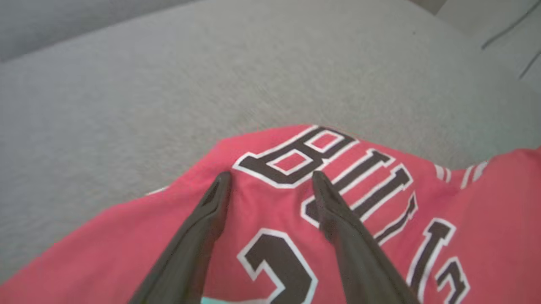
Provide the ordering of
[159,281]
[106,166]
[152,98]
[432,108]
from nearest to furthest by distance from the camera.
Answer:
[159,281], [106,166], [152,98], [432,108]

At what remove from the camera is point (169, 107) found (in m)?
0.150

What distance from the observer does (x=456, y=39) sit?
310mm

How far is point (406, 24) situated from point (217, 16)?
271 mm

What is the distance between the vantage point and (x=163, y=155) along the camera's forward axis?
0.132m

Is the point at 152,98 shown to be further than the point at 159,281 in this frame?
Yes

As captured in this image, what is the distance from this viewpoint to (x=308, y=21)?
9.51 inches

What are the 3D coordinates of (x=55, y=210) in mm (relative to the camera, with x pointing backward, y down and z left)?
(-109, 27, 119)

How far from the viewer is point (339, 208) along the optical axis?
3.22 inches

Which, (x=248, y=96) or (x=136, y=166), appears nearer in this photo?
(x=136, y=166)

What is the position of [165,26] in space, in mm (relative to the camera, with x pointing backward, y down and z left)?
(-202, -136, 105)

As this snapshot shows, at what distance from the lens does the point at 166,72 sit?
6.58 inches

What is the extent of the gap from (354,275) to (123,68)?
210 millimetres

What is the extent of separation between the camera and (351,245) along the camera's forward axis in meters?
0.068

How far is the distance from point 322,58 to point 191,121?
0.146m

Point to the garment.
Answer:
[486,220]

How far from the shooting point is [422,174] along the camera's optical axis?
12.4 cm

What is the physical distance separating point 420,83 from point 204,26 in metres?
0.240
